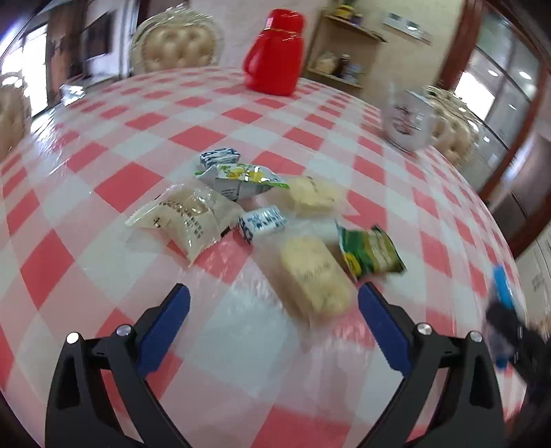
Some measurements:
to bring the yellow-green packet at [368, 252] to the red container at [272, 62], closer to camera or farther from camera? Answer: farther
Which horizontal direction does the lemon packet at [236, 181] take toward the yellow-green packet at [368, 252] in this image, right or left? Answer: right
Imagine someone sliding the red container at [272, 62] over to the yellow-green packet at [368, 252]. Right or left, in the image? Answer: right
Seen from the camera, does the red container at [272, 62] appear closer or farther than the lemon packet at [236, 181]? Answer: farther
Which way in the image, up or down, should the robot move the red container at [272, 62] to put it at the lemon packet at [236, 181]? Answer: down
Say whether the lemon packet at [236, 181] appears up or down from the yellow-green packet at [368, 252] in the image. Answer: up
